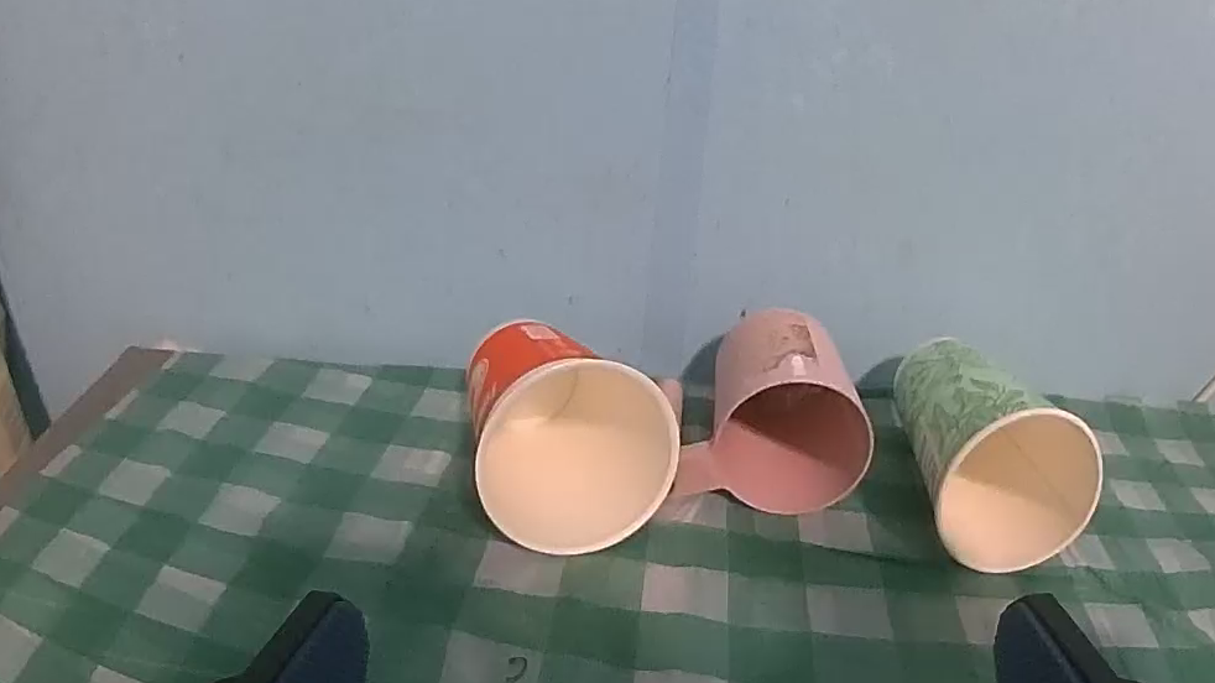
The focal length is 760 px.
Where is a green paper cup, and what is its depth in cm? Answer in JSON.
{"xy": [1007, 465], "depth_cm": 37.9}
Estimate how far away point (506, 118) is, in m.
0.39
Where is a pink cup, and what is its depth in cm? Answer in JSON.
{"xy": [788, 442], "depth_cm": 38.6}
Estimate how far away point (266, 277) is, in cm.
41.9
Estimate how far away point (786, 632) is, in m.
0.29
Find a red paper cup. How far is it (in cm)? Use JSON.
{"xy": [595, 476], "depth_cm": 34.8}
